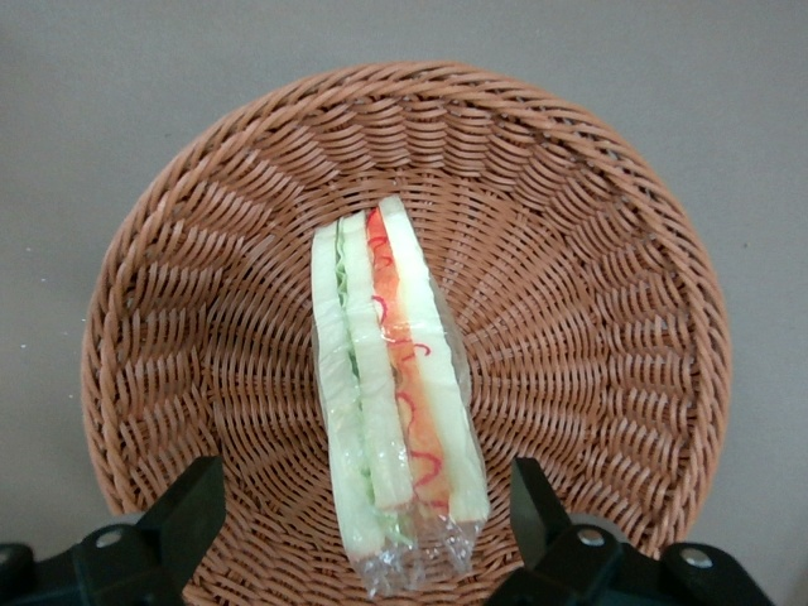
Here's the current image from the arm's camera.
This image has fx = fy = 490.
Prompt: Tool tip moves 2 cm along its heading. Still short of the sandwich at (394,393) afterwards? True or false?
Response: False.

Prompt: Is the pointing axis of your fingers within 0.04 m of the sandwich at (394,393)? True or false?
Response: True.

